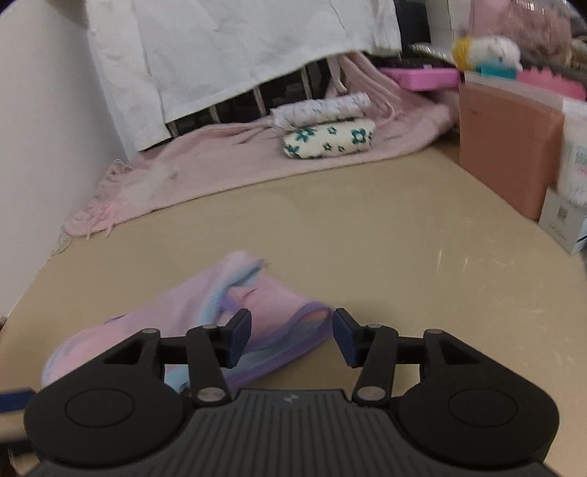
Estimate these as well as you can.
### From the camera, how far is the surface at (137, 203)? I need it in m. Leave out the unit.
0.486

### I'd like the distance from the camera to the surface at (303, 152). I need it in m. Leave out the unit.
0.418

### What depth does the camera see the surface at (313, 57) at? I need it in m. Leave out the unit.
0.477

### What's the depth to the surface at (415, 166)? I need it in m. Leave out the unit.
0.370

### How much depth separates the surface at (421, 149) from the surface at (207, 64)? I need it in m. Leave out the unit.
0.118

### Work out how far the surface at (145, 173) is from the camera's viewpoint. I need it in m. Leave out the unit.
0.599

